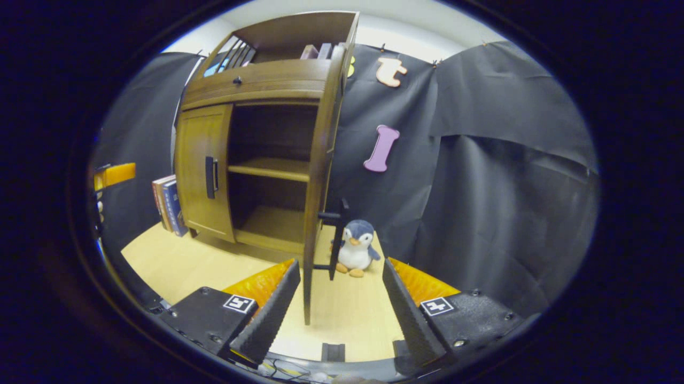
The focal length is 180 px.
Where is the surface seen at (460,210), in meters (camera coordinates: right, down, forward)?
(0.502, 0.072, 0.601)

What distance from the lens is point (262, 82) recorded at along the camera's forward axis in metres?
0.326

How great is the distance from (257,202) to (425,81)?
1.316 meters

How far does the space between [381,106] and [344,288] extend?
1055mm

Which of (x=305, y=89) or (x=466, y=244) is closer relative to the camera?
(x=305, y=89)

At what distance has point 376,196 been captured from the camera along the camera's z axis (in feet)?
3.456

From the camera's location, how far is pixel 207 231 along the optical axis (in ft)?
1.598

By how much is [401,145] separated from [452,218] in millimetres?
560

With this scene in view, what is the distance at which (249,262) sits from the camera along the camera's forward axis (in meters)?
0.541

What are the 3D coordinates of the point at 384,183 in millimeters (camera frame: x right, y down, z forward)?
(254, -89, 1023)

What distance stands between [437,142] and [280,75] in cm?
95.1

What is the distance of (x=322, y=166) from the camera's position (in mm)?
136

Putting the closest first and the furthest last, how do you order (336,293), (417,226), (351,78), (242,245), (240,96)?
(240,96) < (336,293) < (242,245) < (351,78) < (417,226)

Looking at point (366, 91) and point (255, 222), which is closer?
point (255, 222)

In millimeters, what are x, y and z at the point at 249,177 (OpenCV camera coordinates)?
(-461, -104, 747)

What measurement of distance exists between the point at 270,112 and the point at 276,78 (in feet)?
1.038

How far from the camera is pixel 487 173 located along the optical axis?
1.589 ft

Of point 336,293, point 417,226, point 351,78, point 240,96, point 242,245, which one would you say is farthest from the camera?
point 417,226

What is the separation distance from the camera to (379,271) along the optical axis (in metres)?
0.595

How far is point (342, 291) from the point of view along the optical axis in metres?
0.493

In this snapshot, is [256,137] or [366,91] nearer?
[256,137]

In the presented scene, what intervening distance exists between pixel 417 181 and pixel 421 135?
329 mm

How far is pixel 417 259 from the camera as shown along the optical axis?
91.2cm
